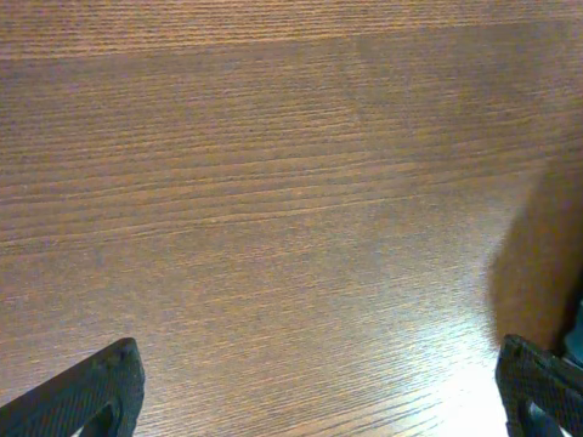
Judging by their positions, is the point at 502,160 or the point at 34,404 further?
the point at 502,160

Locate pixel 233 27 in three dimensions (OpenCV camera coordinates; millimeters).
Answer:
(-33, -111, 231)

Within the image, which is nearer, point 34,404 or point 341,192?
point 34,404

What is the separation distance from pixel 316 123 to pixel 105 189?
0.419 ft

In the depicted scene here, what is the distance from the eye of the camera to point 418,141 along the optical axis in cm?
25.1

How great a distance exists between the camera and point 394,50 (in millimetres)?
243

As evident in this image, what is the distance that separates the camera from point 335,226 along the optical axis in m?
0.25

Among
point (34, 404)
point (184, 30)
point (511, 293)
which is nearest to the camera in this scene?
point (34, 404)

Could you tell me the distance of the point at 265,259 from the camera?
246mm

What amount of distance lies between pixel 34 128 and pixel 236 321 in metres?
0.15

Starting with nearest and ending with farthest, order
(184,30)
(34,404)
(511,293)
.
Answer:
(34,404)
(184,30)
(511,293)

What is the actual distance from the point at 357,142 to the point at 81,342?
20.2cm

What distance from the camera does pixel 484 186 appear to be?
26.0 cm

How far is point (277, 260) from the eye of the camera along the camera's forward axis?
247mm

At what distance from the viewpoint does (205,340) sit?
246mm

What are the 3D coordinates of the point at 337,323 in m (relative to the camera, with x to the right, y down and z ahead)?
(0.030, 0.069, 0.256)

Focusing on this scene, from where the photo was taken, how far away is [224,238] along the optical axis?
242 millimetres

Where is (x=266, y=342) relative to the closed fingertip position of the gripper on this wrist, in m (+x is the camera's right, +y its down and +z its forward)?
(-0.022, 0.045, 0.156)

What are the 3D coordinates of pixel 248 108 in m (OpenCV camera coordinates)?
(-0.025, -0.065, 0.236)

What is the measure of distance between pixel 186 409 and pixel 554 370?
9.06 inches

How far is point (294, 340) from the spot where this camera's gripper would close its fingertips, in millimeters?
164

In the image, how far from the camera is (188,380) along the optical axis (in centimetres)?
24.7

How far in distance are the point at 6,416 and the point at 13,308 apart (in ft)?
0.66

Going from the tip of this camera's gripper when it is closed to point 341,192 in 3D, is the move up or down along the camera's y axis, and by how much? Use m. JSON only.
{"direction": "up", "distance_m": 0.051}

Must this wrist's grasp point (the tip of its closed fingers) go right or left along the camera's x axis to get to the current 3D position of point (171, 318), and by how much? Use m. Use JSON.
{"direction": "left", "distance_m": 0.078}

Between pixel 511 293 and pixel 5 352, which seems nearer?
pixel 5 352
